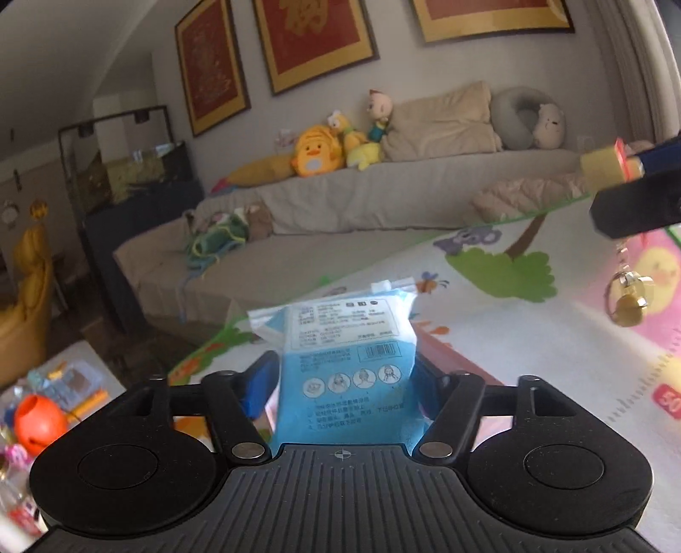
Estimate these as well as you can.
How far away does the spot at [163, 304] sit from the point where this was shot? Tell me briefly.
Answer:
Depth: 4.9 feet.
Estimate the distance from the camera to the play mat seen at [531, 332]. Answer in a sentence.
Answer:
I'd estimate 1.3 feet.
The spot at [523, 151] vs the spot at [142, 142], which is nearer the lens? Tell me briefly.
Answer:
Going with the spot at [523, 151].
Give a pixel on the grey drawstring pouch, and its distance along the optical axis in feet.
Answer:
The camera can't see the grey drawstring pouch from here.
